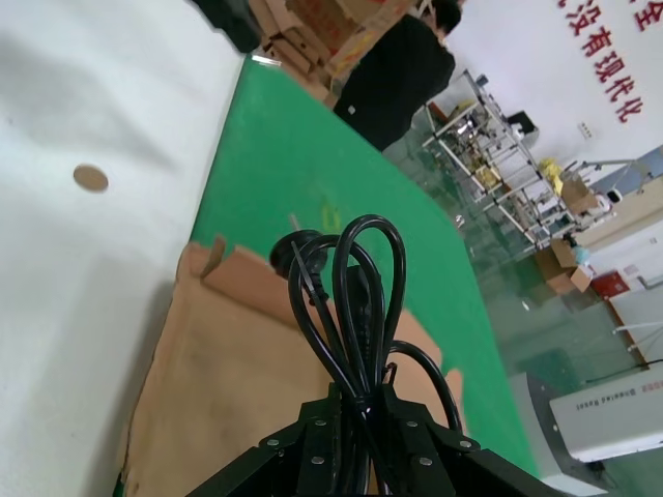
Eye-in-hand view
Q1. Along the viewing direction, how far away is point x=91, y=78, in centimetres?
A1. 37.8 cm

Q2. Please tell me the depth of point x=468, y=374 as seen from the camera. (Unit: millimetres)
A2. 602 mm

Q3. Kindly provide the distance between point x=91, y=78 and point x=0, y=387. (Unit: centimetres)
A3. 29.1 cm

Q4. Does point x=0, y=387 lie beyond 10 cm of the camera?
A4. yep

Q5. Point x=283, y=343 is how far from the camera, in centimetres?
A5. 37.0 cm

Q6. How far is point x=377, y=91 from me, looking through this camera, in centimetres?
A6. 205.7 cm

